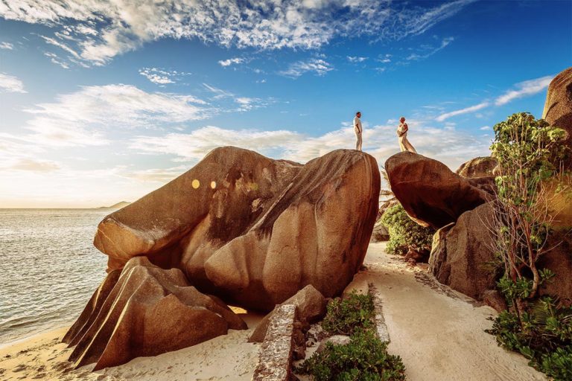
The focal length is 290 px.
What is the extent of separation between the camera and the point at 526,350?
6316mm

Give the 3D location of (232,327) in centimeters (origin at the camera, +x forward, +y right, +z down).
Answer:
(986, -180, 461)

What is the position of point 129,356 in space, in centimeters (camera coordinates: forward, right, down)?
(839, -450, 478)

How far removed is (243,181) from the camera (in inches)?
540

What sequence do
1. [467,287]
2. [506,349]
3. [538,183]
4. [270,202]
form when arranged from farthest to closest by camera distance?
[270,202] → [467,287] → [538,183] → [506,349]

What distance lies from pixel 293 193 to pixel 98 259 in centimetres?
2318

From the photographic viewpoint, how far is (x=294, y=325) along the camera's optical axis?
23.7 ft

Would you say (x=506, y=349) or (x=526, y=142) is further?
(x=526, y=142)

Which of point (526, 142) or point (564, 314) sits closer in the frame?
point (564, 314)

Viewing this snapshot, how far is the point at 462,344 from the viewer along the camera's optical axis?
6992 mm

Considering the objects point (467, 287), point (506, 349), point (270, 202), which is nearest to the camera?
point (506, 349)

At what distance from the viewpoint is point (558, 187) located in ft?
27.5

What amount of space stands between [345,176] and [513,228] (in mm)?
5302

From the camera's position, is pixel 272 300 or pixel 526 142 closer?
pixel 526 142

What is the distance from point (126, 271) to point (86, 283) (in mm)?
10916

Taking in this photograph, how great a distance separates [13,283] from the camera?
18438 mm

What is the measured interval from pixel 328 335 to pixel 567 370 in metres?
4.79

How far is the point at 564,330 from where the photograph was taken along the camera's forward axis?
6129mm

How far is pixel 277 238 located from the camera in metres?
11.0

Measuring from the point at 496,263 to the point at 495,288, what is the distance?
3.09 feet

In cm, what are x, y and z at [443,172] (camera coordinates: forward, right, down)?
(1182, 637, -74)

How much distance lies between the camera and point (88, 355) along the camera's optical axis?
862 centimetres

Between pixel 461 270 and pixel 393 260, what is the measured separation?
706 cm
